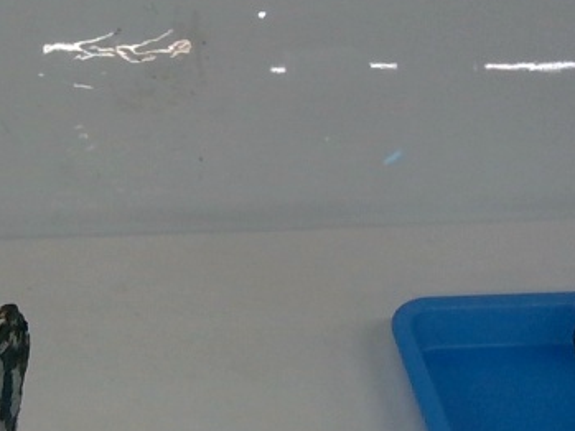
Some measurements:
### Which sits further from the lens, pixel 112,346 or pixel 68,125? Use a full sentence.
Comparing pixel 112,346 and pixel 68,125, the more distant object is pixel 68,125.

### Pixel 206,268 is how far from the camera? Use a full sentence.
Along the camera's viewing axis, pixel 206,268 is 56.3 cm out.

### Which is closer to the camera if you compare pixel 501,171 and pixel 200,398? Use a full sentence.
Comparing pixel 501,171 and pixel 200,398, the smaller distance from the camera belongs to pixel 200,398.

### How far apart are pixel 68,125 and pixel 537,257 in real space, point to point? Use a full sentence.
The distance separating pixel 68,125 and pixel 537,257 is roughly 43.3 cm.

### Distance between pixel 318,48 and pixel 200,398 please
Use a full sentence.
The distance from pixel 318,48 to pixel 200,398 is 33.1 cm.

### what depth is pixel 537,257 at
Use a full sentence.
The z-distance from the camera to pixel 537,257 is 59.0 cm.

